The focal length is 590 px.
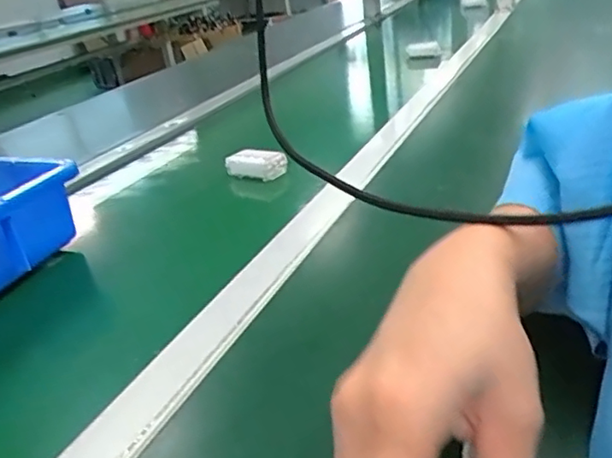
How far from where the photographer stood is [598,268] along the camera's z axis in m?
0.26

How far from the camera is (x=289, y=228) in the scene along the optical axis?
1.651 feet

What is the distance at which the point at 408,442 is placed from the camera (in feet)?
0.60

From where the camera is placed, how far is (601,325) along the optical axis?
26.4cm

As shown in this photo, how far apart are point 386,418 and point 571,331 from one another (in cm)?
19.4

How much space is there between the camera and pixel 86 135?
3.997ft

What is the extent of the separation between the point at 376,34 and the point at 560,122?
1.39 metres

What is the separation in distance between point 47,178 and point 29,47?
2.27m

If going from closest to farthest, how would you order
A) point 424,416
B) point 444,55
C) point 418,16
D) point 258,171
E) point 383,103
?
point 424,416
point 258,171
point 444,55
point 383,103
point 418,16

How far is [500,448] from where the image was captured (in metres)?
0.20

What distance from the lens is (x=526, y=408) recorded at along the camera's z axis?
7.81 inches

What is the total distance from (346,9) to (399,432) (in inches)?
107.09

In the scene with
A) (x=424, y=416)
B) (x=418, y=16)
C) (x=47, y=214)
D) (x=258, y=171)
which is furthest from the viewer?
(x=418, y=16)

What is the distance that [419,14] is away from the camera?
84.53 inches

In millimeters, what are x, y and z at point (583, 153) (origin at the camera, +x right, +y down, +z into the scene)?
(131, -36, 278)

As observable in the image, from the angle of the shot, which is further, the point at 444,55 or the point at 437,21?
the point at 437,21

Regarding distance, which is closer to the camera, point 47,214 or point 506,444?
point 506,444

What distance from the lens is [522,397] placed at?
7.83 inches

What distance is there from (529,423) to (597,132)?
0.496ft

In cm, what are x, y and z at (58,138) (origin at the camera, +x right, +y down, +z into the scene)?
(-48.5, -17.7, 115.1)

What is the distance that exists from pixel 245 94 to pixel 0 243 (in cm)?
63.8

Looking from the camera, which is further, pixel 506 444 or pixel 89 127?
pixel 89 127

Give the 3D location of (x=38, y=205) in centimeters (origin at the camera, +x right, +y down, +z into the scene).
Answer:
(-22.0, -1.9, 48.2)
